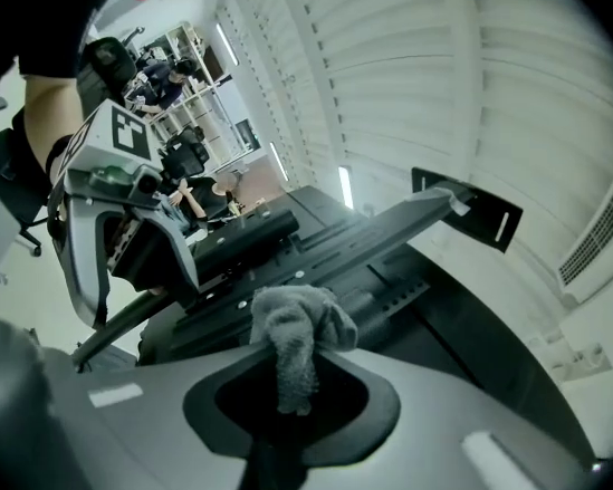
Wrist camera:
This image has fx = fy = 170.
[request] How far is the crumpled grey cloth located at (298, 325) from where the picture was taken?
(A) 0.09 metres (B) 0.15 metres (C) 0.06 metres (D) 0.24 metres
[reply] (A) 0.09 metres
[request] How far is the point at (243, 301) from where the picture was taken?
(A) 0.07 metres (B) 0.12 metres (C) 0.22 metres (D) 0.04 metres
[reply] (C) 0.22 metres
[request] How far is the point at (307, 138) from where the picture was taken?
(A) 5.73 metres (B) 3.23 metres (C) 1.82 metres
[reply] (B) 3.23 metres
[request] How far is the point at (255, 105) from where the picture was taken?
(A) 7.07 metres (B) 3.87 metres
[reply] (B) 3.87 metres
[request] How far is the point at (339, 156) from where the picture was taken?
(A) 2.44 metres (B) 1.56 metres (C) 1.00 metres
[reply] (A) 2.44 metres
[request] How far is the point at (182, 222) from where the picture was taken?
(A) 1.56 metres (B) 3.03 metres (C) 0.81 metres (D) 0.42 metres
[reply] (A) 1.56 metres
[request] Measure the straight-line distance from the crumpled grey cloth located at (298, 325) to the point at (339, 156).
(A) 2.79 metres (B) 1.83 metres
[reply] (A) 2.79 metres
